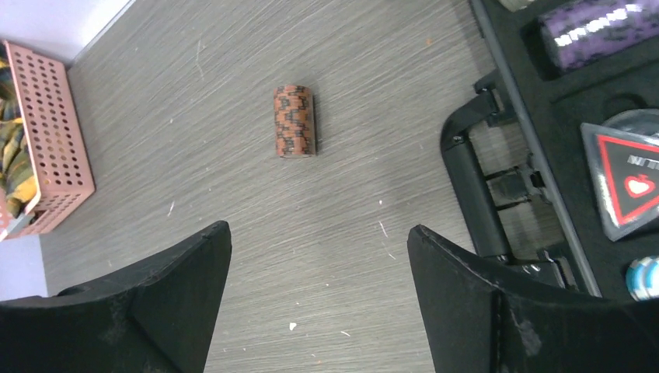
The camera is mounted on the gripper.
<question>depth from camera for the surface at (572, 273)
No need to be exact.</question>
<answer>About 21 cm</answer>
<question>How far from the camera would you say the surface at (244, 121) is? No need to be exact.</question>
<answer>About 40 cm</answer>
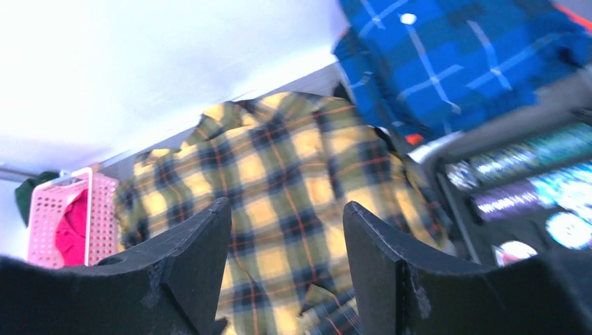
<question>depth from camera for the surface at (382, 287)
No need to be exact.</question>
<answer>About 9 cm</answer>
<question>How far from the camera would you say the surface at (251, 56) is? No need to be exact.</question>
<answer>About 59 cm</answer>
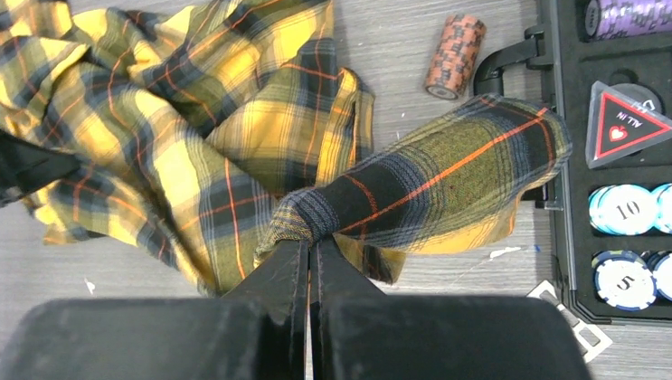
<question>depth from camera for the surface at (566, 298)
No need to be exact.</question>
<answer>About 33 cm</answer>
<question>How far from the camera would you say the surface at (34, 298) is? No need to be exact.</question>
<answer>About 52 cm</answer>
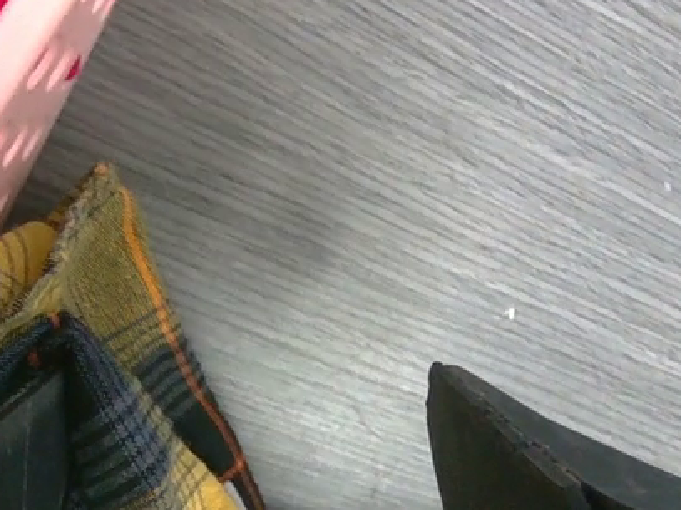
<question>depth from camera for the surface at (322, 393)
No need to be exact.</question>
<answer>About 19 cm</answer>
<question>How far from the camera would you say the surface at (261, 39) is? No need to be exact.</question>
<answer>About 16 cm</answer>
